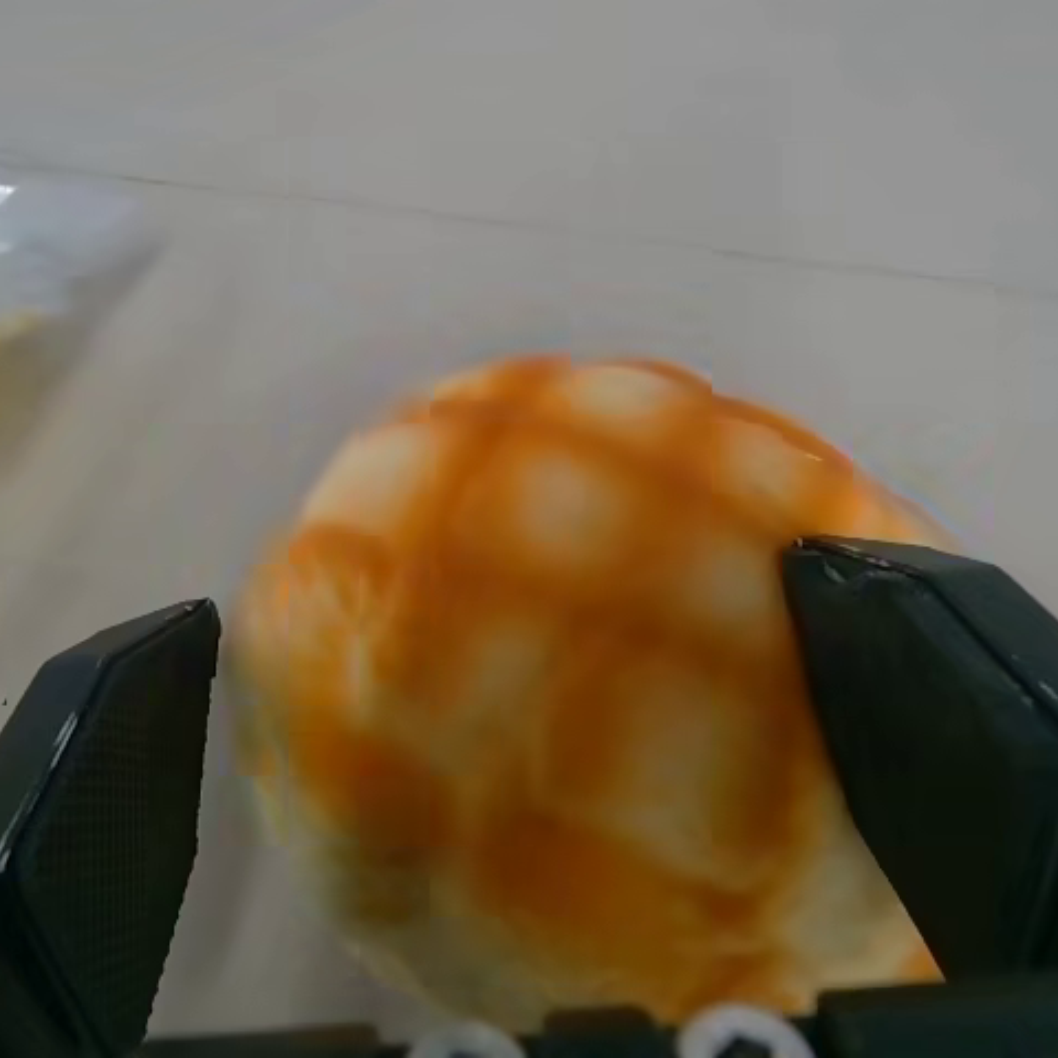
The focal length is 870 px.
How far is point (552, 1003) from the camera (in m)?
0.08
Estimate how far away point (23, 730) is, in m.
0.07
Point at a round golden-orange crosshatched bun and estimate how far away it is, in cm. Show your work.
Position in the image: (574, 684)
Edge pixels: (243, 707), (810, 707)
Apparent size = 810 − 243 = 567 px
Actual size ≈ 5.8 cm
Depth = focal length × actual size ÷ apparent size = 870 × 5.8 ÷ 567 = 8.9 cm
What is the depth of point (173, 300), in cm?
16.2
